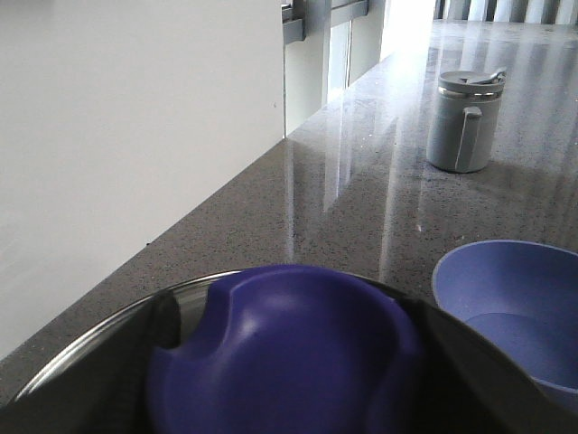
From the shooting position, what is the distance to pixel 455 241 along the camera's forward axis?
0.48 meters

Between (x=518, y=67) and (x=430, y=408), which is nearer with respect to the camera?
(x=430, y=408)

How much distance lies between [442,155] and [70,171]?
470mm

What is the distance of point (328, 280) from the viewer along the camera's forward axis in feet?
0.34

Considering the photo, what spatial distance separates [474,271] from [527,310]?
57 mm

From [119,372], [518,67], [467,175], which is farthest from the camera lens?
[518,67]

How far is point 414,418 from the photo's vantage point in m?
0.09

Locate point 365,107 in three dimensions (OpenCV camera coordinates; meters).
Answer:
(0.151, -0.182, 0.889)

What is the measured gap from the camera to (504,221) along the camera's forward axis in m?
0.51

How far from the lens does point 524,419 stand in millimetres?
61

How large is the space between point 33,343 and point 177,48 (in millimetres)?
293

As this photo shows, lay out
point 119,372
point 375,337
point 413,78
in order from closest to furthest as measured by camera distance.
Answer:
point 119,372
point 375,337
point 413,78

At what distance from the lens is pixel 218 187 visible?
576 millimetres

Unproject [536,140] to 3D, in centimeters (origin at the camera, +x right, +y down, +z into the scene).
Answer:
(40.0, -9.4, 73.0)

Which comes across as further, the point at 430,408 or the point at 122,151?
the point at 122,151

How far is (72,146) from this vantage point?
1.164ft

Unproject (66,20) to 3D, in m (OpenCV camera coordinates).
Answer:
(-0.163, -0.130, 0.329)

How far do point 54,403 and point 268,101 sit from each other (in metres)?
0.63

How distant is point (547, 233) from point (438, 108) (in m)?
0.21

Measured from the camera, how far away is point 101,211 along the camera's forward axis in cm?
39.8

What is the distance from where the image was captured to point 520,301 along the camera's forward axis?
369 millimetres

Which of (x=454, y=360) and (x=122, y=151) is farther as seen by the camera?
(x=122, y=151)

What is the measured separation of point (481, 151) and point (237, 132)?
0.33 metres
